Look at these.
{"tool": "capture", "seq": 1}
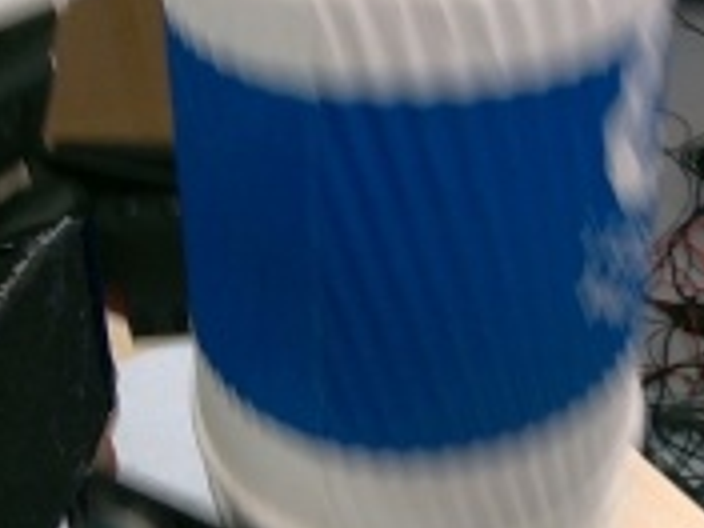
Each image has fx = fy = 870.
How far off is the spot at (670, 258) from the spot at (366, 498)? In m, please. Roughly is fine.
1.7 metres
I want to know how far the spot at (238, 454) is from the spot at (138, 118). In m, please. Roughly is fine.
1.9 metres
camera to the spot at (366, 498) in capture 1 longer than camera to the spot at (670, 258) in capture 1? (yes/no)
no
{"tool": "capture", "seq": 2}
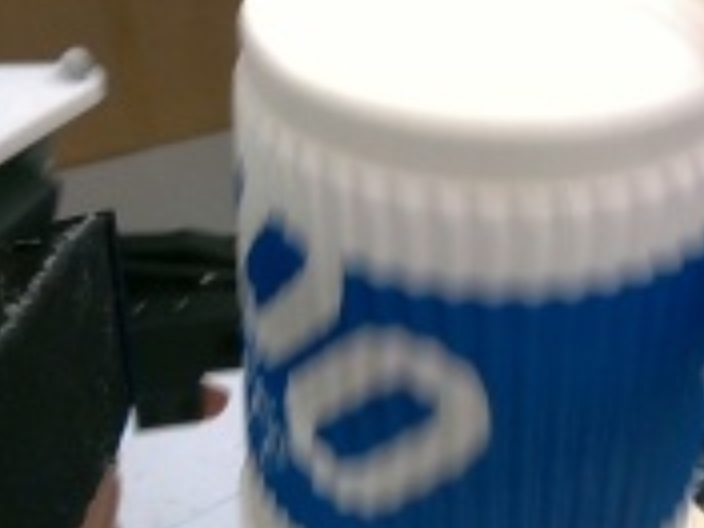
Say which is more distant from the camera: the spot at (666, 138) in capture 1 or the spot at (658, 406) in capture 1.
the spot at (666, 138) in capture 1
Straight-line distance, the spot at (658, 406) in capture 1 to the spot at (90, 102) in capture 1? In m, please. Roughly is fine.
1.3 metres
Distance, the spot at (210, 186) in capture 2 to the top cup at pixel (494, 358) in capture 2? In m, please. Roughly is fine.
1.8 metres
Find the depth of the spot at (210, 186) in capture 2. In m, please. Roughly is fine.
1.9 metres
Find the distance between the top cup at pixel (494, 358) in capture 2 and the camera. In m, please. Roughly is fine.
0.1 metres
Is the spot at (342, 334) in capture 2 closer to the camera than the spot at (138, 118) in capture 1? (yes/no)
yes
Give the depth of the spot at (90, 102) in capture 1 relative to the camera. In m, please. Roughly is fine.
1.9 metres
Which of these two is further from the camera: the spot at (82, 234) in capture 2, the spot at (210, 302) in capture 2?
the spot at (210, 302) in capture 2
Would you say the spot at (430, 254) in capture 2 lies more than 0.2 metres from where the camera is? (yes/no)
no
